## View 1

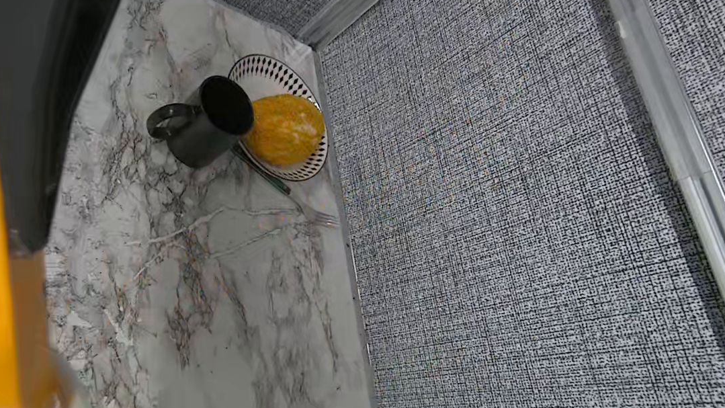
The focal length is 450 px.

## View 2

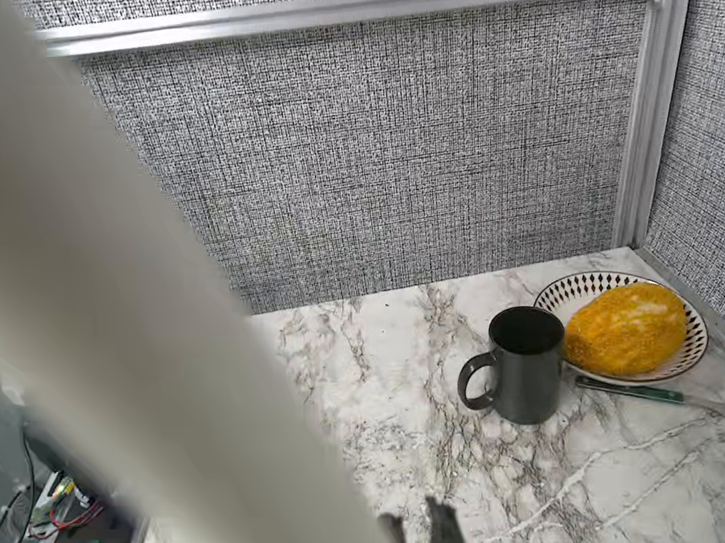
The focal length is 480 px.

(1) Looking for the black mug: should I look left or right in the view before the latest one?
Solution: left
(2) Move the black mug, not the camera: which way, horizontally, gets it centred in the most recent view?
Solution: left
